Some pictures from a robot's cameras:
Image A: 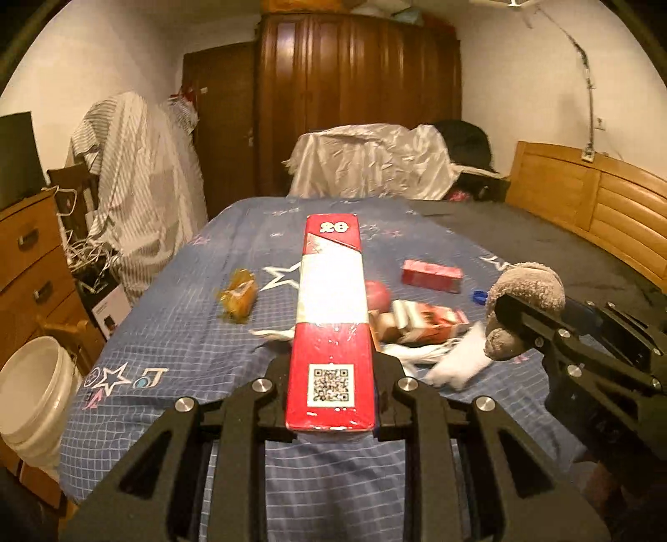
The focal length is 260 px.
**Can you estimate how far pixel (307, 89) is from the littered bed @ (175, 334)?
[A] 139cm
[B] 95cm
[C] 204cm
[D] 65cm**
[C]

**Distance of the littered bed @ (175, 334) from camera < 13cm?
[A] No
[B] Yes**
[A]

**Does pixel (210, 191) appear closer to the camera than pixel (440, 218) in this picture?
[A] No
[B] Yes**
[A]

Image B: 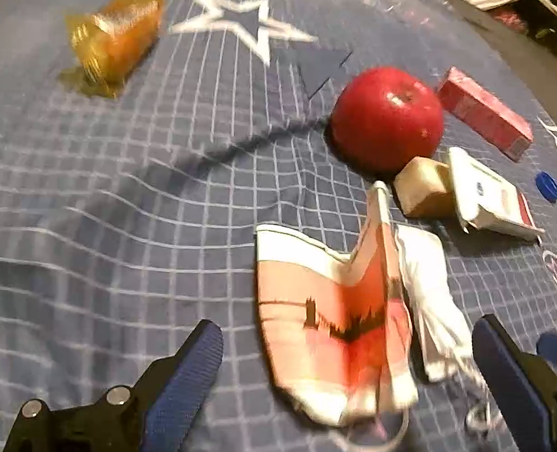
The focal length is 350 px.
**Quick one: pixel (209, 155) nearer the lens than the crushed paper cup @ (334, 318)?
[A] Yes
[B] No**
[B]

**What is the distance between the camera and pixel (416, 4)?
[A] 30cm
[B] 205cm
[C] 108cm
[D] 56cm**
[D]

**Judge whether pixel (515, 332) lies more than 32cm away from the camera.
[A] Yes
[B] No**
[B]

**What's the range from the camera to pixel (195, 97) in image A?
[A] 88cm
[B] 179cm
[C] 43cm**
[B]

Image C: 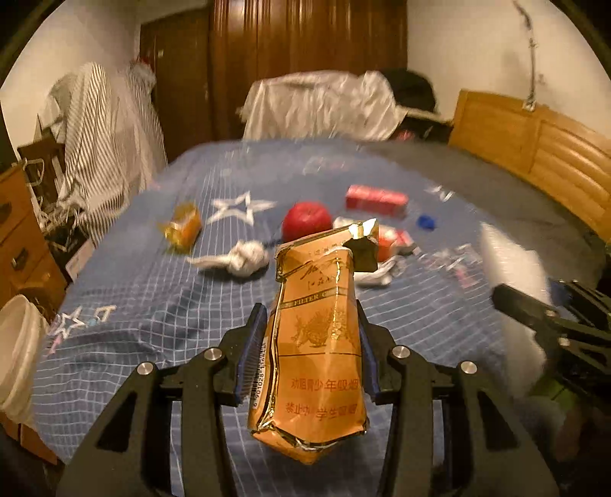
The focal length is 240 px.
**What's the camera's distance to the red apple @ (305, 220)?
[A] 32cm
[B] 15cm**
[A]

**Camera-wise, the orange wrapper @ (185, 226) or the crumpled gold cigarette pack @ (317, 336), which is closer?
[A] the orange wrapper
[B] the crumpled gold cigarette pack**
[B]

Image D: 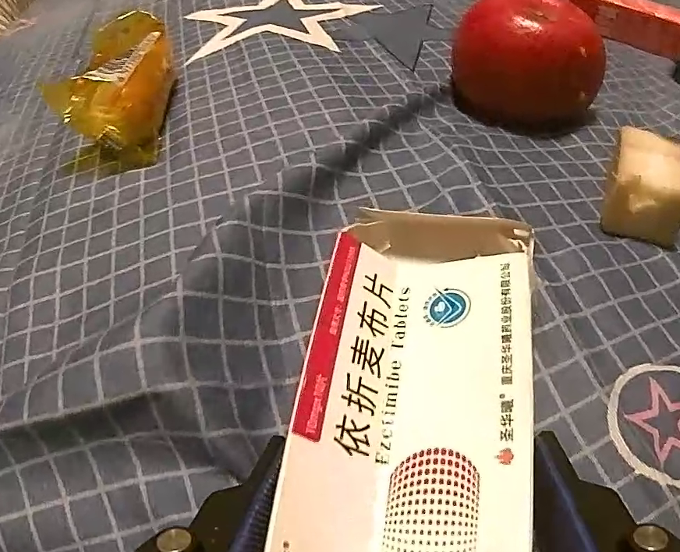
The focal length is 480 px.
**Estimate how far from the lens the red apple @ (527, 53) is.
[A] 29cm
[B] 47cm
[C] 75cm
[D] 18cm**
[D]

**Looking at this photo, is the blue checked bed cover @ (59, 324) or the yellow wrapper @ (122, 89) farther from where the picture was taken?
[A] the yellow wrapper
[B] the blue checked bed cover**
[A]

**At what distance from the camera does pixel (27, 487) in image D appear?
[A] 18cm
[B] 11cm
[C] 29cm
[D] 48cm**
[B]

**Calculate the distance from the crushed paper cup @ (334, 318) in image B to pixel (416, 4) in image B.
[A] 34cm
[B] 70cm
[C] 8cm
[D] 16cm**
[B]

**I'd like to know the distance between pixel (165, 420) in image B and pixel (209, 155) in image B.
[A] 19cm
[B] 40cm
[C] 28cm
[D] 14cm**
[D]

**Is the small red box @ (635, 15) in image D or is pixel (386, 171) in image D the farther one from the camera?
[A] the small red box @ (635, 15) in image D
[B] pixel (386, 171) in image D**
[A]

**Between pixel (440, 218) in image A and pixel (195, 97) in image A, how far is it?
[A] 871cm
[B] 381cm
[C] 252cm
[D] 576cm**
[C]

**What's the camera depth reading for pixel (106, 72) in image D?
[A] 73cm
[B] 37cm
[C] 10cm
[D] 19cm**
[D]

